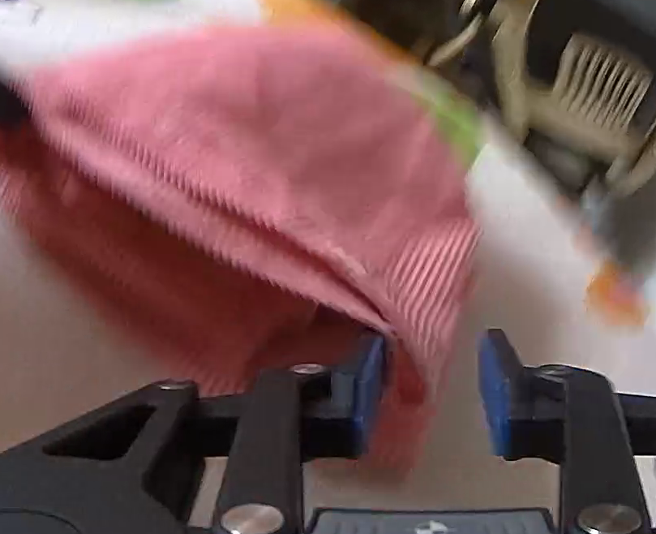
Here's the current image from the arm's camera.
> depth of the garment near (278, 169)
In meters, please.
0.204
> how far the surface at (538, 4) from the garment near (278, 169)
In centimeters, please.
87.2
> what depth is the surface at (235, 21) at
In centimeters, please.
48.4
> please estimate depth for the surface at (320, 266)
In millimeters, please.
163
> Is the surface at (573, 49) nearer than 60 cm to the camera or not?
no
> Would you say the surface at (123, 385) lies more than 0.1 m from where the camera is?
yes
